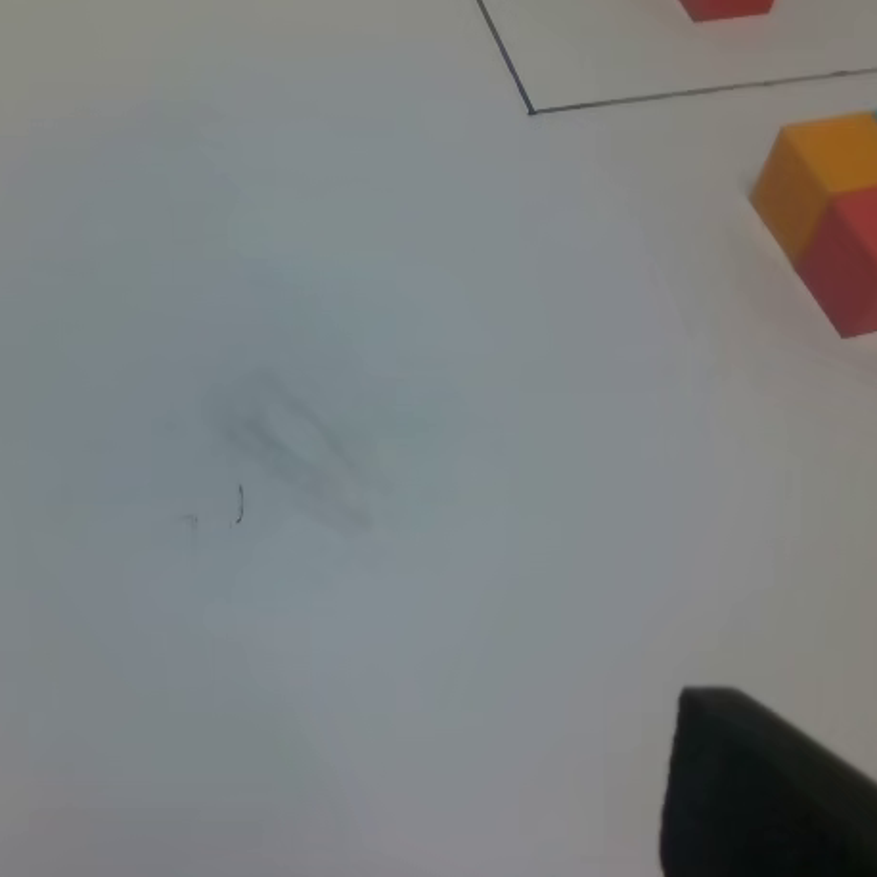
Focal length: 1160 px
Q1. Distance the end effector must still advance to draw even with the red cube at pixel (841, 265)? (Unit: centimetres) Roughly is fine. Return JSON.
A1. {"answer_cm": 33}

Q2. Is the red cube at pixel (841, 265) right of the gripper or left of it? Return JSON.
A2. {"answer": "right"}

